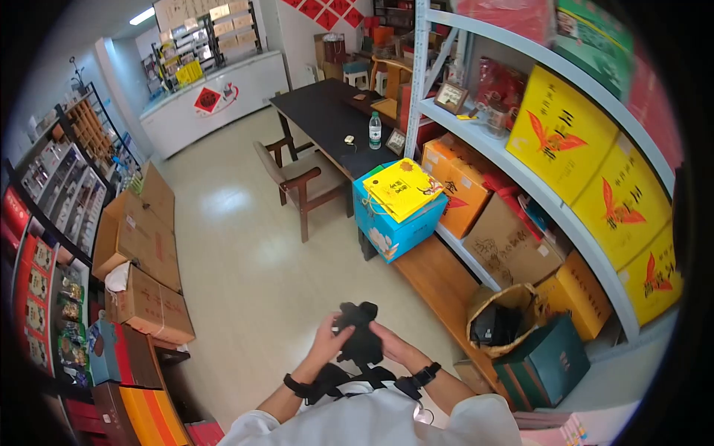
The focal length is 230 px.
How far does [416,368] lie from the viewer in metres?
0.406

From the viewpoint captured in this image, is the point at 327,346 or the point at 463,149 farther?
the point at 463,149

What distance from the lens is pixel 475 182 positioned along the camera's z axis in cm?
81.3

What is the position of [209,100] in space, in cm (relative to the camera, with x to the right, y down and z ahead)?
(-183.4, -167.5, 244.9)

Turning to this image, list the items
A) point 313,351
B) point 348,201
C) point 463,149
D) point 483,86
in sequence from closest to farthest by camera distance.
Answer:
point 313,351 < point 483,86 < point 463,149 < point 348,201

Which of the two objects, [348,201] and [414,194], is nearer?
[414,194]

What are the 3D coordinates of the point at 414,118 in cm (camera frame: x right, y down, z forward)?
(32.0, -45.4, 90.1)

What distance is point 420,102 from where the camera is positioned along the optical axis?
0.826m

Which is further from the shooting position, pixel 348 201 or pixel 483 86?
pixel 348 201

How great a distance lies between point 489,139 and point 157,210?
2.408 metres

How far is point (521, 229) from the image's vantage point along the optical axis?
0.672m

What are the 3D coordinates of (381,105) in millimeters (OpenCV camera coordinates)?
(269, -797, 1416)

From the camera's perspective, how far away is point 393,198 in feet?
2.958

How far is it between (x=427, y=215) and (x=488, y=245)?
0.331 m

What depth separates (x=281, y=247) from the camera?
67.76 inches

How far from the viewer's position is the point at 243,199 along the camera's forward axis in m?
2.136

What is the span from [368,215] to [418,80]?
0.649 m

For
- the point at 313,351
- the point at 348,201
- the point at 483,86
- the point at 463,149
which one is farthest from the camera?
the point at 348,201

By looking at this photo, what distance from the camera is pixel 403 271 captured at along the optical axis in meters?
1.180

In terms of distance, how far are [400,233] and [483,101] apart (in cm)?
68.5

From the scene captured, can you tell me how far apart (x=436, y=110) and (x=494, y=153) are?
29.1 cm

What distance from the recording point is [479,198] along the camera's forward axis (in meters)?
0.829

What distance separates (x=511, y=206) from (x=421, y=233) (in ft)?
1.524
